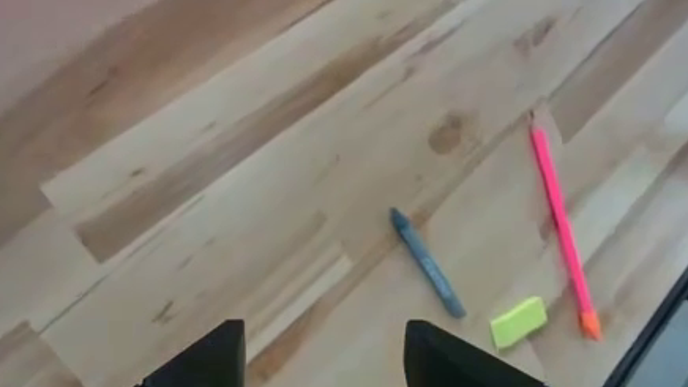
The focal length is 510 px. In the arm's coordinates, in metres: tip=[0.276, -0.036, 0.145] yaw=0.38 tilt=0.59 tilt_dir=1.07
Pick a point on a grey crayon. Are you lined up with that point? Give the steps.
Grey crayon: at (404, 228)
Spot straight below the gripper: (161, 299)
Offset right in the image ~ 0.148 m
Offset up in the image ~ 0.040 m
Image right, in the arm's axes = (cos(yaw), sin(yaw)) = (cos(0.38), sin(0.38)) = (0.929, 0.371)
Image up, in the arm's axes = (-sin(yaw), cos(yaw)) = (-0.371, 0.929)
Move = offset right * image right + offset up * image up = 0.148 * (0.929, 0.371) + 0.040 * (-0.371, 0.929) = (0.123, 0.092) m
Target = tip + move = (0.276, -0.036) + (0.123, 0.092) = (0.399, 0.056) m
Distance to move = sqrt(0.123**2 + 0.092**2) = 0.154 m
Lined up (within 0.02 m)? 0.154 >= 0.02, so no
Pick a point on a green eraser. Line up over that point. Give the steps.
Green eraser: at (524, 318)
Spot straight below the gripper: (161, 299)
Offset right in the image ~ 0.257 m
Offset up in the image ~ -0.022 m
Image right, in the arm's axes = (cos(yaw), sin(yaw)) = (cos(0.38), sin(0.38)) = (0.929, 0.371)
Image up, in the arm's axes = (-sin(yaw), cos(yaw)) = (-0.371, 0.929)
Move = offset right * image right + offset up * image up = 0.257 * (0.929, 0.371) + (-0.022) * (-0.371, 0.929) = (0.247, 0.075) m
Target = tip + move = (0.276, -0.036) + (0.247, 0.075) = (0.523, 0.039) m
Distance to move = sqrt(0.247**2 + 0.075**2) = 0.258 m
Lined up already (within 0.02 m)? 0.258 >= 0.02, so no
